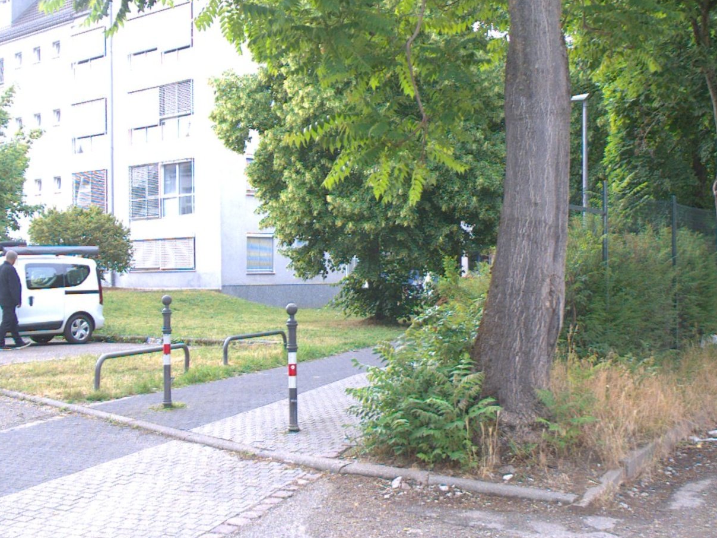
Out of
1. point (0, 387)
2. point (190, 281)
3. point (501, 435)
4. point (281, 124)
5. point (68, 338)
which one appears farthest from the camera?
point (190, 281)

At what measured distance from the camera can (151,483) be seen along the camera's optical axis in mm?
6677

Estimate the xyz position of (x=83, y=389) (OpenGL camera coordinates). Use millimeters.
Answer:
(-3058, -1282, -10709)

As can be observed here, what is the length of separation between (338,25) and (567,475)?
3.62 m

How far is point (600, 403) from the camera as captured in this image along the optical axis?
681cm

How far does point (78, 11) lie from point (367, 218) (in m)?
14.3

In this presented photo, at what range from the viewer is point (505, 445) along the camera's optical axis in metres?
6.61

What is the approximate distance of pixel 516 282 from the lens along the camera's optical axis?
6.81 m

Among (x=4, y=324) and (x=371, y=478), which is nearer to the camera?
(x=371, y=478)

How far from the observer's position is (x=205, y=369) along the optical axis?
12.5m

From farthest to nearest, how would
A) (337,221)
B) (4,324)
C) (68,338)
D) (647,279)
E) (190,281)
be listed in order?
(190,281) → (337,221) → (68,338) → (4,324) → (647,279)

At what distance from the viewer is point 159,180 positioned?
40541mm

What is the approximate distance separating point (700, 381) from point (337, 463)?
4.31 m

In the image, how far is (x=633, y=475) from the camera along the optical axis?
6.28 m

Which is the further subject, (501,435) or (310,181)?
(310,181)

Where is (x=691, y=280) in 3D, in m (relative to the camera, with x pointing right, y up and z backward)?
(4.45, -0.15, -12.75)

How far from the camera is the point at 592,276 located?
30.3 ft

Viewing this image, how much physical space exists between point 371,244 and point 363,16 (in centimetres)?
1404

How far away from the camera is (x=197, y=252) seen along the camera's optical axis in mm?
39125

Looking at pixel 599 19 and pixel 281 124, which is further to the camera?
pixel 281 124

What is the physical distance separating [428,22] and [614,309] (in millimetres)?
3333

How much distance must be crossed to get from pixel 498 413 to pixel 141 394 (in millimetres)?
5261

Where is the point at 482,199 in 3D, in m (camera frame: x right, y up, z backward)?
(2.94, 1.56, -22.68)
